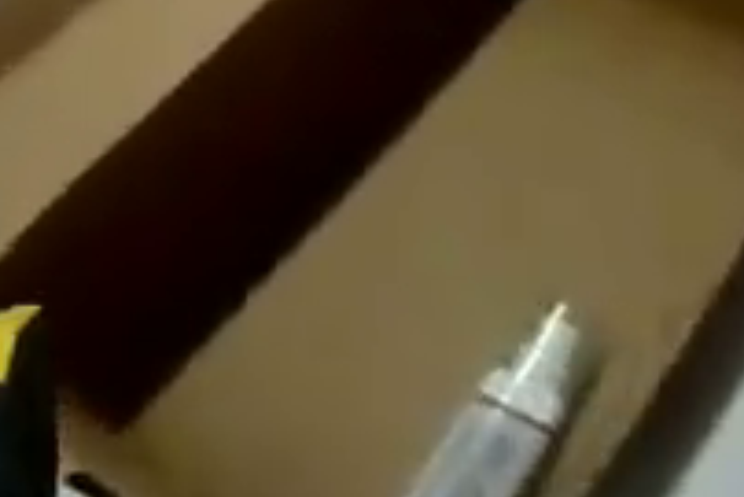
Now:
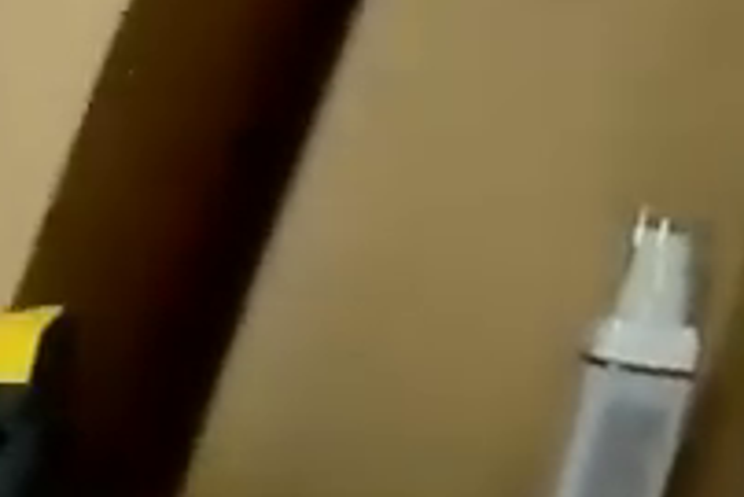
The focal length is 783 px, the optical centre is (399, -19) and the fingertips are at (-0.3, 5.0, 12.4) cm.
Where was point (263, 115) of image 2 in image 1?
[281, 207]
